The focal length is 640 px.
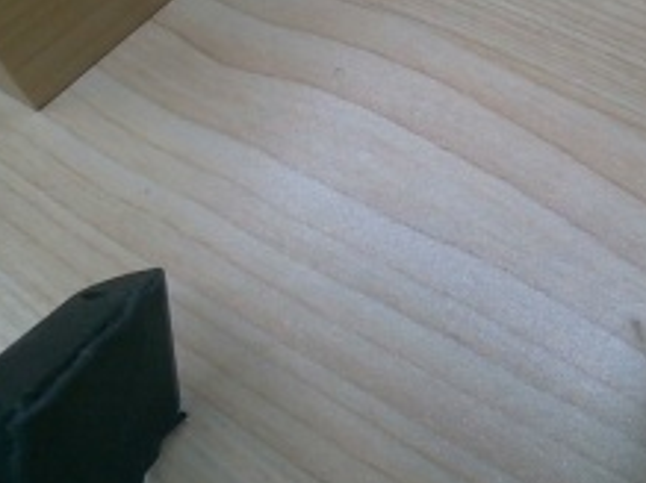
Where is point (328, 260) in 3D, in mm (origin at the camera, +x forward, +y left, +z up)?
(112, -1, -3)

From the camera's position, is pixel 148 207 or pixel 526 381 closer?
pixel 526 381

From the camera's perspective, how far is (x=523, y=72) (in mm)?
129

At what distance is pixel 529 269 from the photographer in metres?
0.108

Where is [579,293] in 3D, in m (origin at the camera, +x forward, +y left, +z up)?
(0.105, -0.044, -0.009)

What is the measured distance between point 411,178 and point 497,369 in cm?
3.9

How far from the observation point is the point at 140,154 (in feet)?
0.415

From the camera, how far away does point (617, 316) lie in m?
0.102

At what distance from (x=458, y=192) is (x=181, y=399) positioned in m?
0.059

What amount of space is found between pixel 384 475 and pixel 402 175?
2.12 inches

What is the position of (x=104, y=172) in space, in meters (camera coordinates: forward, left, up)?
(0.125, 0.040, 0.013)

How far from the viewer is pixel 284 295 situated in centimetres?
10.9

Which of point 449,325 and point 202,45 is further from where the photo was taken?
point 202,45

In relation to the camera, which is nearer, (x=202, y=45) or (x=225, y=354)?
(x=225, y=354)

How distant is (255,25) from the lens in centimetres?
14.1

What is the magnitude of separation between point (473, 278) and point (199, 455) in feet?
0.171

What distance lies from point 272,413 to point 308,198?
0.129 ft

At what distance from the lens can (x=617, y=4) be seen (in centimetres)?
13.6

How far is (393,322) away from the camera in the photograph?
0.345ft

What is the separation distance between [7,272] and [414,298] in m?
0.070

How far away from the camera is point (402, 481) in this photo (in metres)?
0.093
